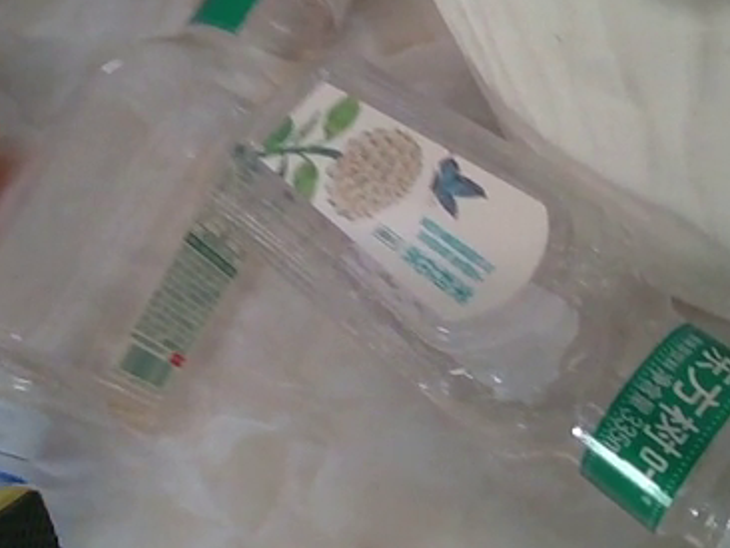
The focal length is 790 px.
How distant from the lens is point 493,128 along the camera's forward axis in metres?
0.24

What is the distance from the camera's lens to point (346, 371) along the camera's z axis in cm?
22.5

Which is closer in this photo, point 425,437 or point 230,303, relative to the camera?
point 425,437

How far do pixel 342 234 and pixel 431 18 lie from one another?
0.417 feet

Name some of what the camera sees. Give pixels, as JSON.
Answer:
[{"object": "green band", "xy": [673, 425]}]

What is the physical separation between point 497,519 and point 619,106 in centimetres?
11.0

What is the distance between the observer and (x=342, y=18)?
0.26m

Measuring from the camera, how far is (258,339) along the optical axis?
240 mm

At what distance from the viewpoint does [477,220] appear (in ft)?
0.53

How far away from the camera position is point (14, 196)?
241mm

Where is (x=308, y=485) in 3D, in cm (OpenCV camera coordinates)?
(-1.5, 5.6, 21.5)

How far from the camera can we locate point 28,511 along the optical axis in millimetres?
93

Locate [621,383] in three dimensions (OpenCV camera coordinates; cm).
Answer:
(5.1, 2.2, 15.3)

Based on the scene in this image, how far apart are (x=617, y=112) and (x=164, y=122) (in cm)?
13.9

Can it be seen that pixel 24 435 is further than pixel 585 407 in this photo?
Yes

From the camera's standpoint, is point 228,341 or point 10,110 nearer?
point 228,341

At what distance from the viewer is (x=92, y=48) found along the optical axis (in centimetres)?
33.1

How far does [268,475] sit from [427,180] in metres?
0.10
